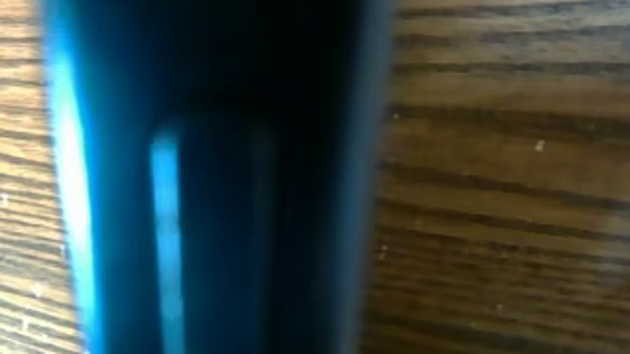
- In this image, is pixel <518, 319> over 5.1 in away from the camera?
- No.
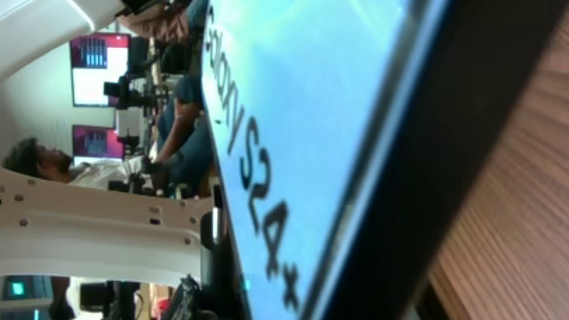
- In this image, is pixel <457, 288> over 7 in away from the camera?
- Yes.
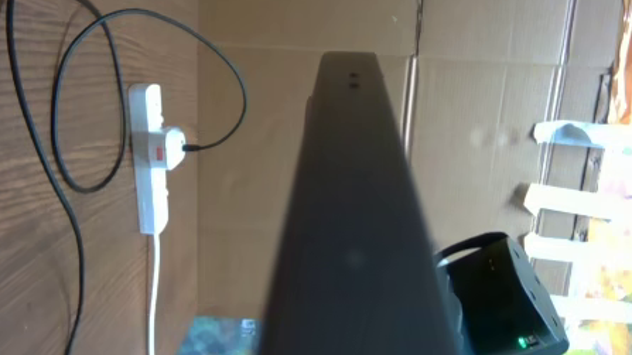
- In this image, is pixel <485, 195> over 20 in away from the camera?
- Yes.
